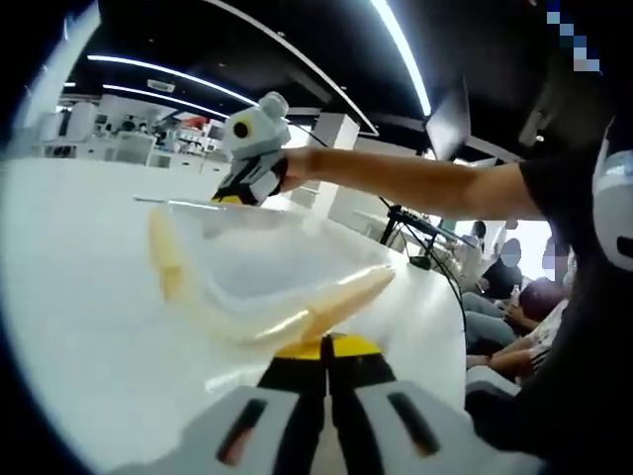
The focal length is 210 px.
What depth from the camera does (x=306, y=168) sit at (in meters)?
0.29

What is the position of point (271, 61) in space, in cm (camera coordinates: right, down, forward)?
(-78.9, -280.6, 238.4)

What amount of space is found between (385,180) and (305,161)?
0.381ft

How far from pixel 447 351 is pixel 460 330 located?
7.0 centimetres

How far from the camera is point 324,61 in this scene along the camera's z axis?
7.234 ft

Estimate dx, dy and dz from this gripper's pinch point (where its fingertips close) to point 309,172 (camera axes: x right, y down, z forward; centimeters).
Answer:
(-1.5, -14.5, 17.2)

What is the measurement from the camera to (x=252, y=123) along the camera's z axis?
0.21 m

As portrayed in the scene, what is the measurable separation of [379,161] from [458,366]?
0.27 metres

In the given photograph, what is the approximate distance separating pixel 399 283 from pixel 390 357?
0.642 feet

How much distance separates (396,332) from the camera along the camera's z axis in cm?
19.8

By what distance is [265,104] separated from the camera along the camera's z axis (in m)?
0.20

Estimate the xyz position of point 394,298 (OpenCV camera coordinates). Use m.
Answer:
(0.105, 0.088, 0.277)

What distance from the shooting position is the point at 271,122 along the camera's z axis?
8.43 inches

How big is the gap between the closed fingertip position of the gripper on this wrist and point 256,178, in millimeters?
176

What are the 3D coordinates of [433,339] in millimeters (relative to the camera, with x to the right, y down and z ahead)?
(128, 117, 190)

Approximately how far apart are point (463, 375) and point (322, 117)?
4.57 meters

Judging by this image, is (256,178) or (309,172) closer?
(256,178)

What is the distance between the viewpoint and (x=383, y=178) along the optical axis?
0.27 metres

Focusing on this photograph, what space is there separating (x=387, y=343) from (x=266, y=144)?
0.26 metres

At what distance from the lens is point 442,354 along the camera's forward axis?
0.539 ft

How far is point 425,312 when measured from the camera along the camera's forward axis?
25.3cm
